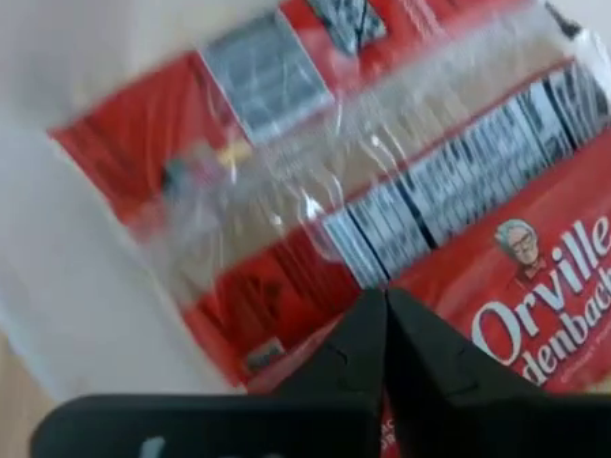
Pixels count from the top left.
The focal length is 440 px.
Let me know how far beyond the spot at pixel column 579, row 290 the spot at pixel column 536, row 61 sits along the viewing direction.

From the viewpoint, the spot at pixel column 536, row 61 is farther than the spot at pixel column 579, row 290 by approximately 3.0 cm.

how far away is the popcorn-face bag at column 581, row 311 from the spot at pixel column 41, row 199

The vector from the spot at pixel column 41, row 199 to the popcorn-face bag at column 581, row 311 has a length of 16.1 cm.

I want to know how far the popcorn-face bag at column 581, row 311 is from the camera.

The depth at the popcorn-face bag at column 581, row 311 is 11.4 cm.

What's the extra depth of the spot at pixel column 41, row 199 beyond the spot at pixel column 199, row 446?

The additional distance from the camera to the spot at pixel column 41, row 199, beyond the spot at pixel column 199, row 446, is 10.4 cm.

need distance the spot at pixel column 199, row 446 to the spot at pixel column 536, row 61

The spot at pixel column 199, row 446 and the spot at pixel column 536, row 61 are 16.0 cm apart.

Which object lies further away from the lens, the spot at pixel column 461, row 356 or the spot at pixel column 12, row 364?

Given the spot at pixel column 461, row 356 and the spot at pixel column 12, row 364, the farther one from the lens is the spot at pixel column 12, row 364.

